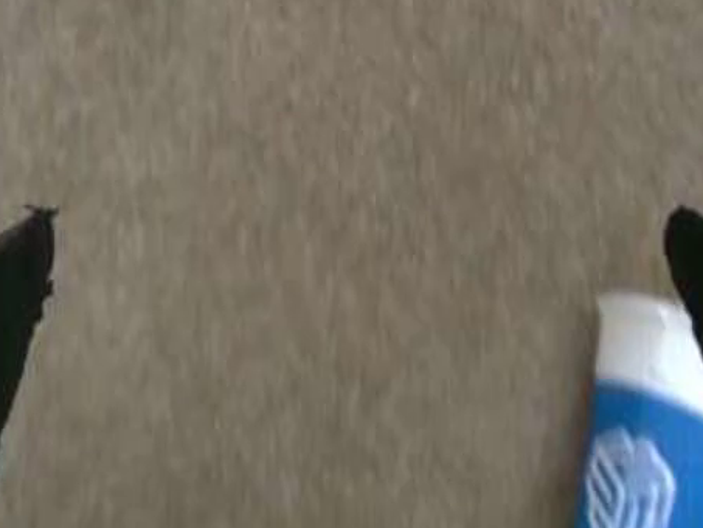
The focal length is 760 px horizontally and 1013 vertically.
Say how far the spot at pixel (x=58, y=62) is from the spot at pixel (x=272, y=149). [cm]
9.8 cm
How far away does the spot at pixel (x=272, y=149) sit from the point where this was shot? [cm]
30.6 cm
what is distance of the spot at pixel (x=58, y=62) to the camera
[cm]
31.4 cm
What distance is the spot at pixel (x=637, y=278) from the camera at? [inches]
11.6 in
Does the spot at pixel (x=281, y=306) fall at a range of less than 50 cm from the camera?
Yes
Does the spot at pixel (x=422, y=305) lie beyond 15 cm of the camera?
Yes
